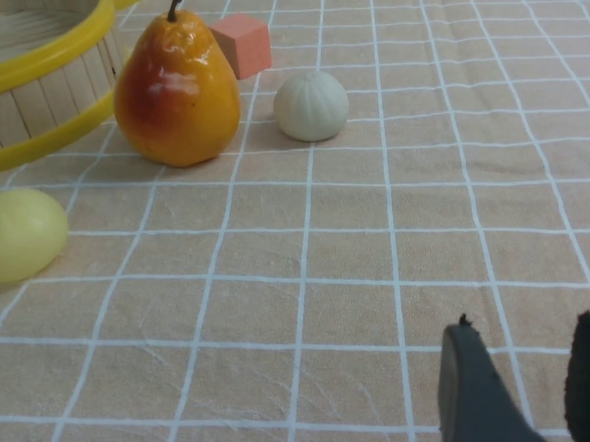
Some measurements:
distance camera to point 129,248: 12 inches.
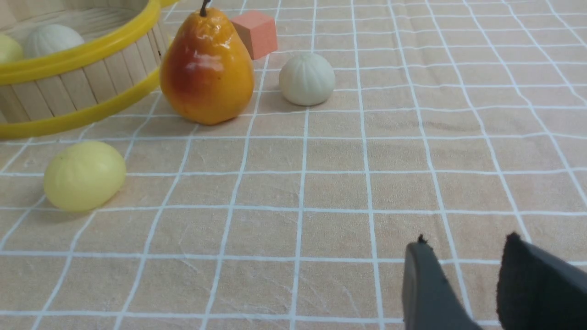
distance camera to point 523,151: 12 inches.
